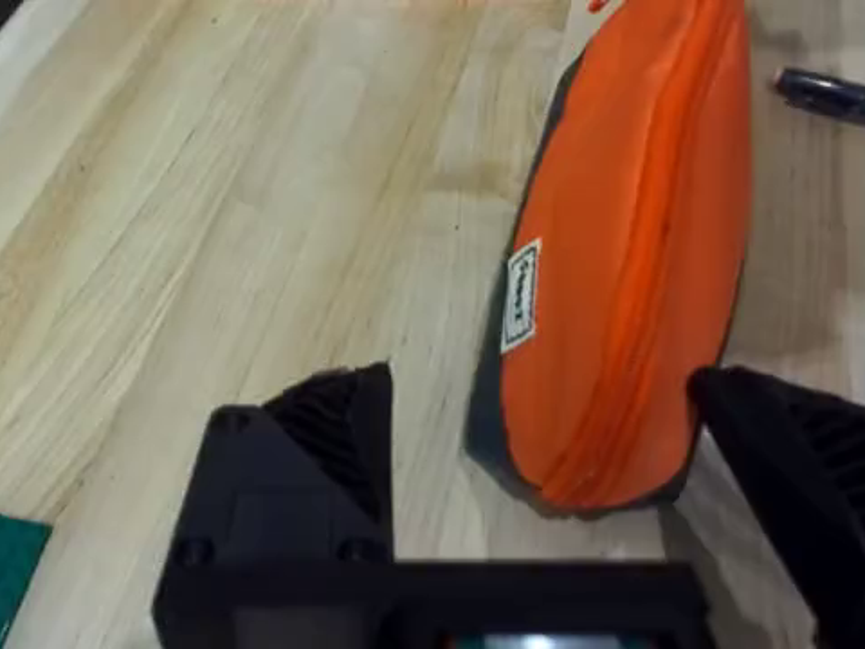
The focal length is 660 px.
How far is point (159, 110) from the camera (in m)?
0.342
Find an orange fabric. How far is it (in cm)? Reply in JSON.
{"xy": [637, 210], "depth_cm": 18.0}
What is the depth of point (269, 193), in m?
0.312
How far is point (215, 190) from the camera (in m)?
0.314
